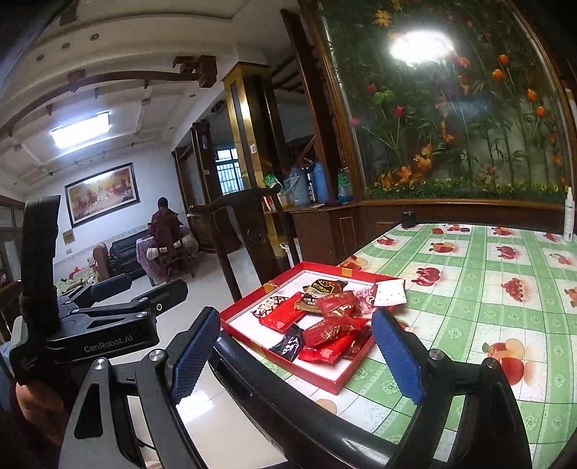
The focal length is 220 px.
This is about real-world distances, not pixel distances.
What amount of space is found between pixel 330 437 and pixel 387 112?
1704mm

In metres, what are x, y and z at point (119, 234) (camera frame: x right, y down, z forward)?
(-3.845, -0.315, 3.777)

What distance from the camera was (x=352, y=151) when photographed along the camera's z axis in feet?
5.082

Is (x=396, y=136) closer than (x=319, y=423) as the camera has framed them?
No

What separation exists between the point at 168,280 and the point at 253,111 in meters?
2.635

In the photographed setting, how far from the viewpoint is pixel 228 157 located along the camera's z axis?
470.0 centimetres

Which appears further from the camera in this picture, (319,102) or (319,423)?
(319,102)

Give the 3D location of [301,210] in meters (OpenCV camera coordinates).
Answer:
(0.059, -0.327, 1.875)

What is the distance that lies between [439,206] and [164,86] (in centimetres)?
366.8

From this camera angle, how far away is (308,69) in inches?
58.69

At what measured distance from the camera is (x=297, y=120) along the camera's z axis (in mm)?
4722

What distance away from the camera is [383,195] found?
4.999ft

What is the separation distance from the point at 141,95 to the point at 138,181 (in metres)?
2.512

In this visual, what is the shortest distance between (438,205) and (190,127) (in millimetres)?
4072

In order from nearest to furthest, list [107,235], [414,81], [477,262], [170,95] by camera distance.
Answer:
[477,262], [414,81], [170,95], [107,235]

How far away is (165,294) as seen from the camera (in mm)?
138

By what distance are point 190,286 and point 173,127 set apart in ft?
11.292

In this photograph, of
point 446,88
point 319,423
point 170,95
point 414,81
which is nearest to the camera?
point 319,423

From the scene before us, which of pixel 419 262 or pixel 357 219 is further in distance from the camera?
pixel 357 219

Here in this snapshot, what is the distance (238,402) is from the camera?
9.78 inches

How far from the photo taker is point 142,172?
4.082m

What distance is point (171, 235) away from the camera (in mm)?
2883

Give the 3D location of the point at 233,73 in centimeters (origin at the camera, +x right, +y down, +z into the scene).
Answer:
(-71.9, -205.6, 193.8)
